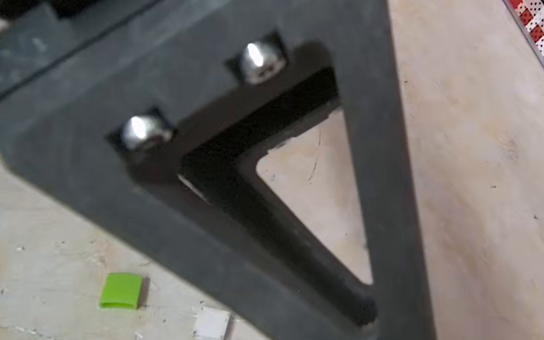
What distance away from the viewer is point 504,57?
1.642 ft

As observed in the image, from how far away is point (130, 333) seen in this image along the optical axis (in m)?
0.286

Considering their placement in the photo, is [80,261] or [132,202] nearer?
[132,202]

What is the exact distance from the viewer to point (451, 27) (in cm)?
50.4

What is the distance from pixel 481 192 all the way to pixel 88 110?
381 millimetres

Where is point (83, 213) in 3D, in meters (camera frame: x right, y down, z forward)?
(-0.028, 0.006, 0.081)

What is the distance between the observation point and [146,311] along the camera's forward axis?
293mm

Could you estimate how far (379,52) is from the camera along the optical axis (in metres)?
0.069

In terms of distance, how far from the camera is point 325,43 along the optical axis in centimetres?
7.0

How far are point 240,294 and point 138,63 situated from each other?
38mm

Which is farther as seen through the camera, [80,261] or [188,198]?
[80,261]

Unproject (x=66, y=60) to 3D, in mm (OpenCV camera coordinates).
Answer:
(-29, -15, 77)

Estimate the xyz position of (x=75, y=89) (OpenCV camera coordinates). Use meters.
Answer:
(-0.027, -0.011, 0.076)

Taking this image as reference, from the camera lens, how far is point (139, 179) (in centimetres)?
7.9

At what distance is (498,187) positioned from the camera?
1.295 ft

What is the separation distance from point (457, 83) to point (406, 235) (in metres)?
0.430

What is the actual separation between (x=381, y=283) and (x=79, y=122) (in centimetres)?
5.4

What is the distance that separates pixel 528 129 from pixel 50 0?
48.2cm

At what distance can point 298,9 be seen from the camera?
6.9cm

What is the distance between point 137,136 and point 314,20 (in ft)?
0.103
